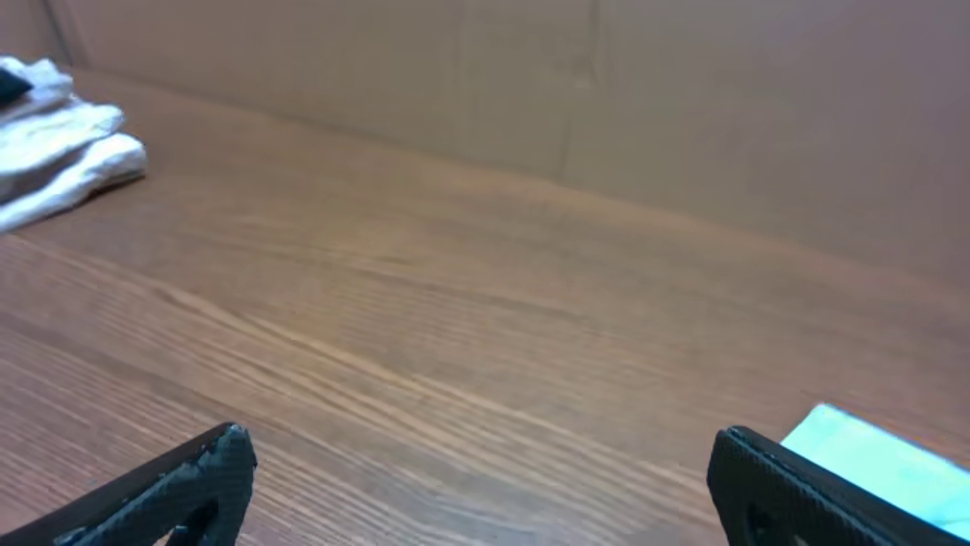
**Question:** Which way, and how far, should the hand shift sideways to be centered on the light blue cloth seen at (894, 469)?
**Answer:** Close to 26.5 centimetres right.

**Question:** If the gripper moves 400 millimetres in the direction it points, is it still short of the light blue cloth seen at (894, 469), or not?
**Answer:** no

